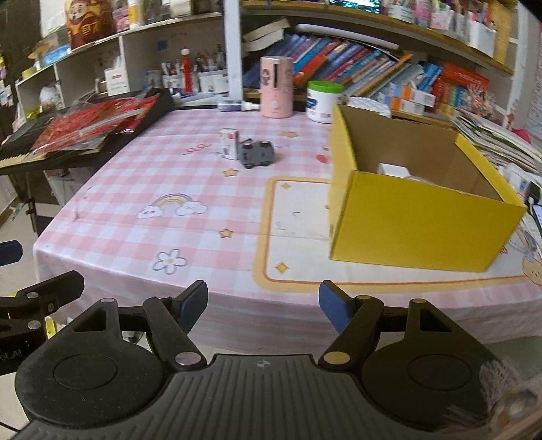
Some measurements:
When you look at this photo, can you tell me which of the two, the surface at 421,68 or the surface at 196,266, is positioned farther away from the camera that took it?
the surface at 421,68
Quick one: depth of the surface at 86,136, in centimeters?
~47.1 centimetres
Tell me whether the surface at 405,98 is closer to the camera than the surface at 111,268.
no
camera to the surface at 290,250 distance pls
(Unit: centimeters)
~29.7 centimetres
